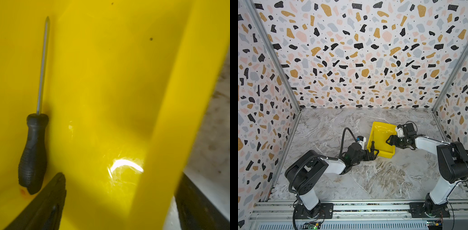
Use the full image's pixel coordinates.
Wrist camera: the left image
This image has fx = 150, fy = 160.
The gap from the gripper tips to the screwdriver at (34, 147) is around 11 centimeters.
